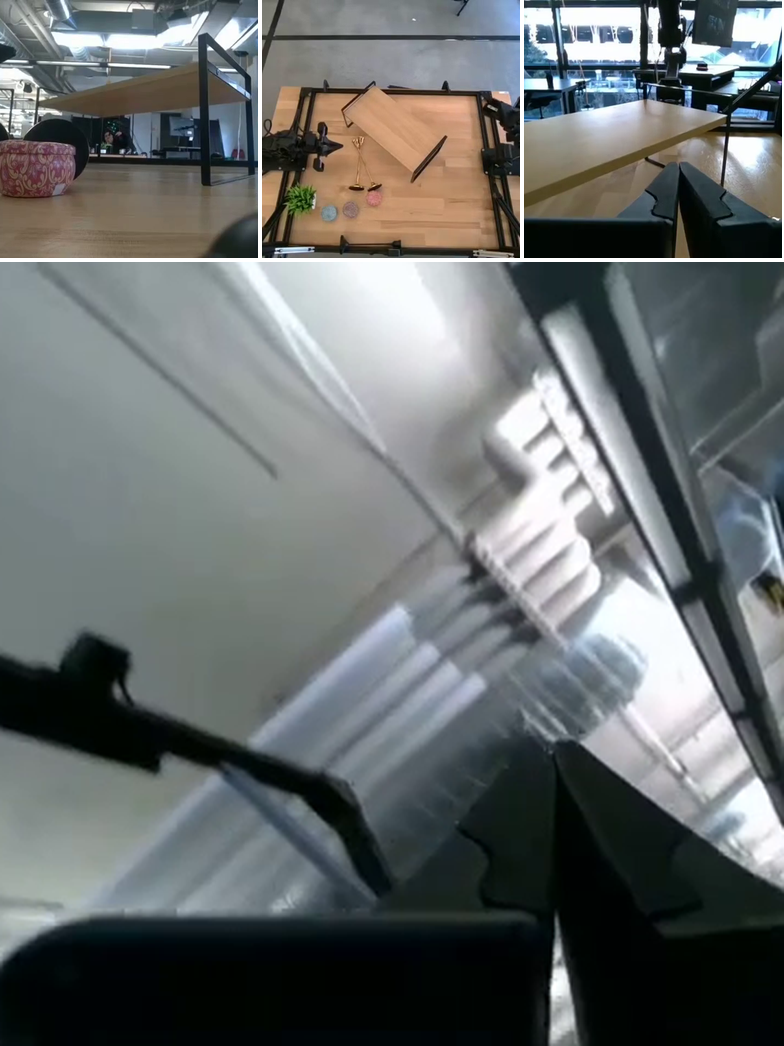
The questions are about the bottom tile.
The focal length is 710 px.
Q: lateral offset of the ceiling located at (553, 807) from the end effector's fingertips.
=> 0.3 cm left.
